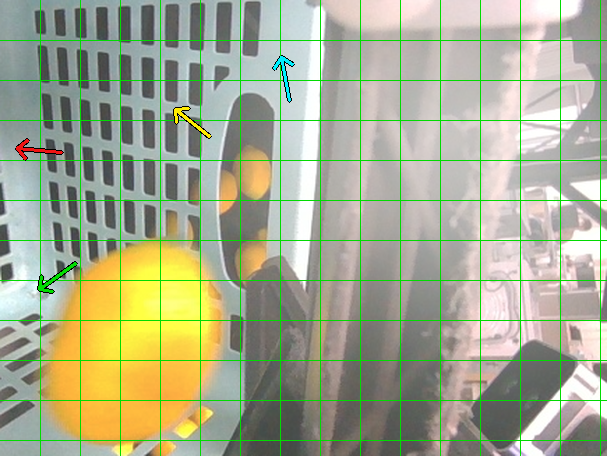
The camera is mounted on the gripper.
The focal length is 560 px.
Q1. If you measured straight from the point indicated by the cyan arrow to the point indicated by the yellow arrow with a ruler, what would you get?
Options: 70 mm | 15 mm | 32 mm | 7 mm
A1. 70 mm

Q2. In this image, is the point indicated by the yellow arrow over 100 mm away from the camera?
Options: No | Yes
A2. Yes

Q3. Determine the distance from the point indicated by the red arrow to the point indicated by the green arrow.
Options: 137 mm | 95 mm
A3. 95 mm

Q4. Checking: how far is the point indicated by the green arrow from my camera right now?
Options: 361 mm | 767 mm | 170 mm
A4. 361 mm

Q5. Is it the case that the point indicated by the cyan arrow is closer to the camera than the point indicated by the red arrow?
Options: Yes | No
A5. Yes

